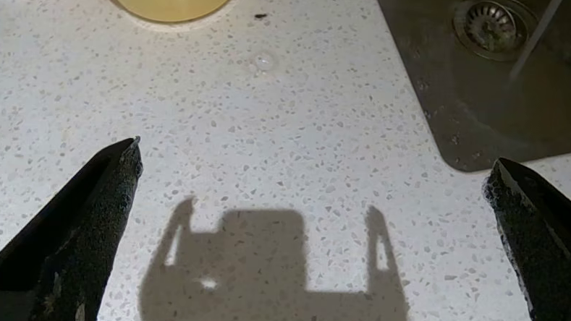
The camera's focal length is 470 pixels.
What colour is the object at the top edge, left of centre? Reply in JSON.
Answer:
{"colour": "yellow"}
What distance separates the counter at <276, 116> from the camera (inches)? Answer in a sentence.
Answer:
The camera is 12.5 in from the counter at <276, 116>.
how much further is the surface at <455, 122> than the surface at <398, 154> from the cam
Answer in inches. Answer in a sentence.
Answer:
The surface at <455, 122> is 10.2 in farther back.
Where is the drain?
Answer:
The drain is in the sink at the upper right.
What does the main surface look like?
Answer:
It is a pale, speckled countertop.
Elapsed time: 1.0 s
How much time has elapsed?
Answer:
The elapsed time is 1.0 s.
